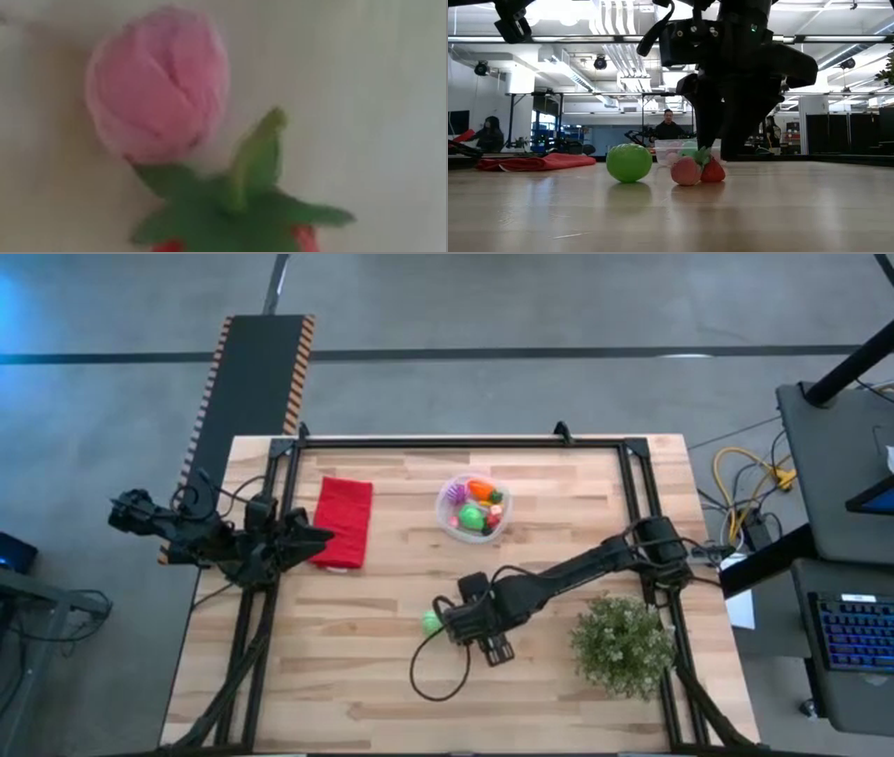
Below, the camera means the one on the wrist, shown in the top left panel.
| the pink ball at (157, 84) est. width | 2.7 centimetres |
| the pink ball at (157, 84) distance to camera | 10.6 centimetres |
